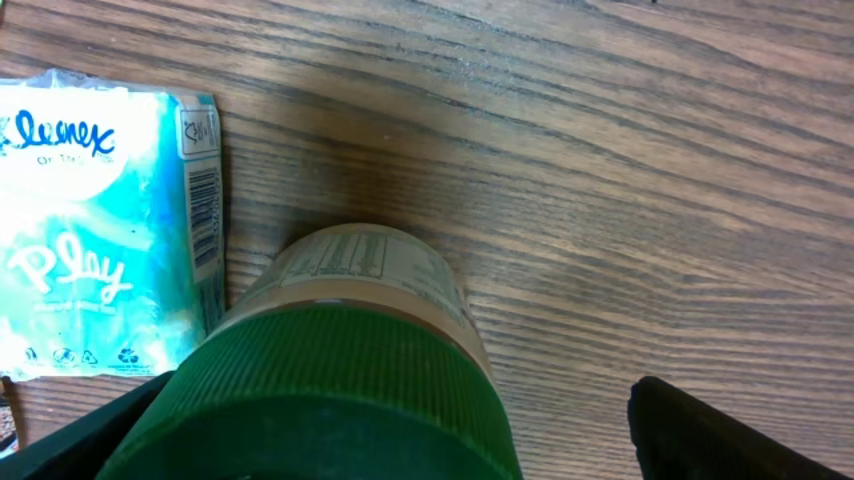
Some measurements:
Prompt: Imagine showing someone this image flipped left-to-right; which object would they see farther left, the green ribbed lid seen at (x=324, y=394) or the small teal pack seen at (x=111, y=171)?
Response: the green ribbed lid

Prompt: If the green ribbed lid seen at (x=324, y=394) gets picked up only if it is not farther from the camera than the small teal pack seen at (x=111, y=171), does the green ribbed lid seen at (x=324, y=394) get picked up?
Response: yes

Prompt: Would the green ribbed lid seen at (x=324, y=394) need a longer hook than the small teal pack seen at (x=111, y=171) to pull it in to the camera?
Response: no

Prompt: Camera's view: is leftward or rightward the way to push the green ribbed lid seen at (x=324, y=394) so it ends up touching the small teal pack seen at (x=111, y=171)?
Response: leftward

